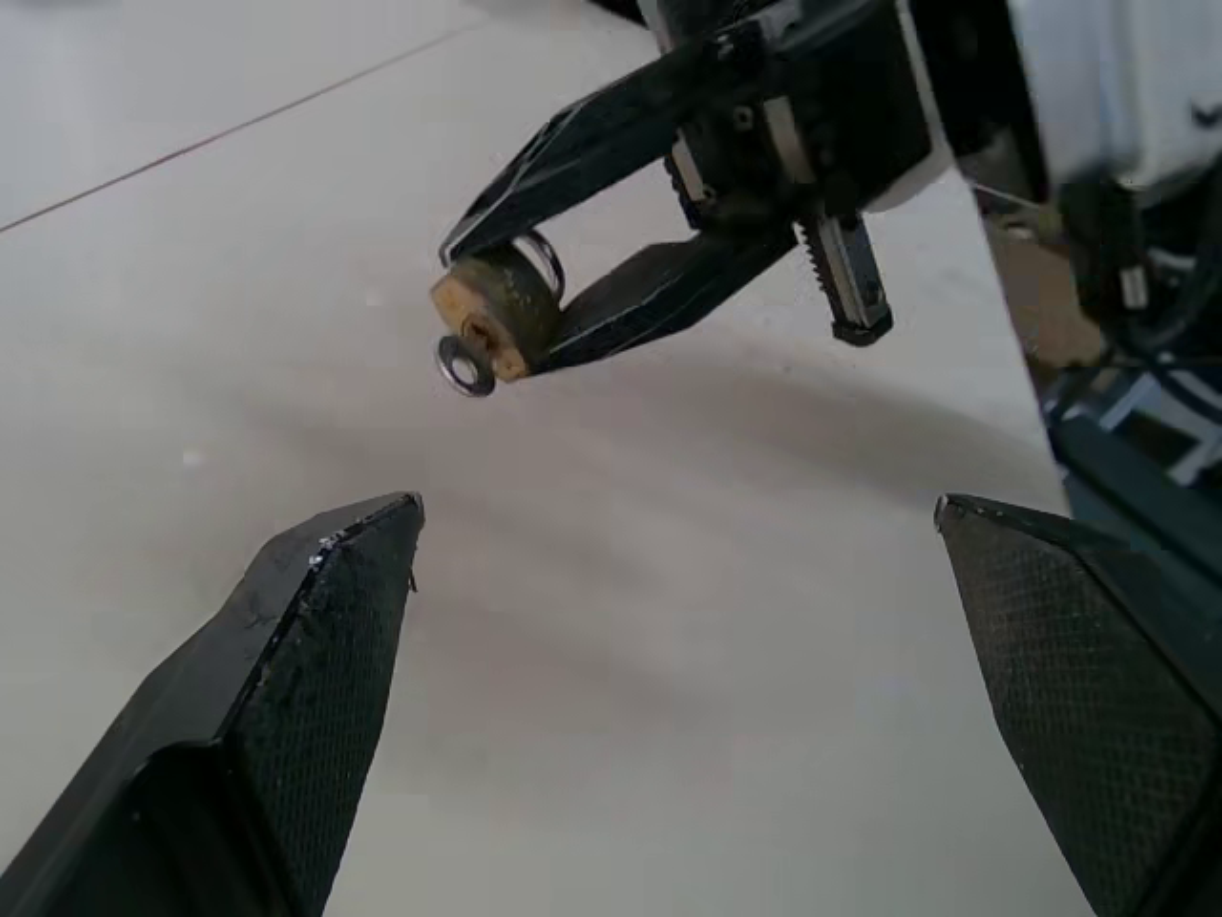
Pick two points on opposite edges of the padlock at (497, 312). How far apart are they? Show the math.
Real size ≈ 2.5 cm
Opposite edges: (478, 254), (520, 377)
Size in the image = sqrt((520 - 478)^2 + (377 - 254)^2) = 130 px
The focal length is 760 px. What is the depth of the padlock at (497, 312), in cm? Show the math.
Depth = focal length * real size / size in the image = 760 * 2.5 / 130 = 14.6 cm
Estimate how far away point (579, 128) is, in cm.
13.7
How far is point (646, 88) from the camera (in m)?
0.138
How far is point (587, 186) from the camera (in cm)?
14.1
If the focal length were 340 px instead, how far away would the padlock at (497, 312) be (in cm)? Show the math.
Depth = focal length * real size / size in the image = 340 * 2.5 / 130 = 6.5 cm
